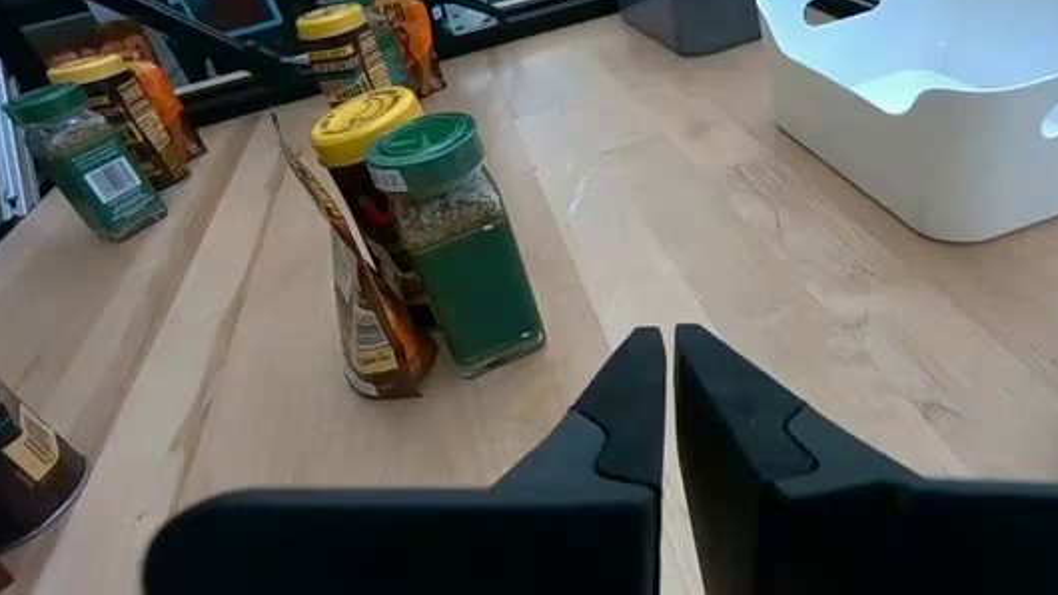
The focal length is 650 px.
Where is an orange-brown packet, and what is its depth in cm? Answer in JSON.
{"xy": [156, 86], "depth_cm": 54.1}
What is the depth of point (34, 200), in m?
0.56
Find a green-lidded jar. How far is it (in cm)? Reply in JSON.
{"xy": [428, 168], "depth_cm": 23.5}
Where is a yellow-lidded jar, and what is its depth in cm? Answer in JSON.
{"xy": [340, 38], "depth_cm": 46.5}
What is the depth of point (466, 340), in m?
0.28
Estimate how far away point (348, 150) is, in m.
0.26
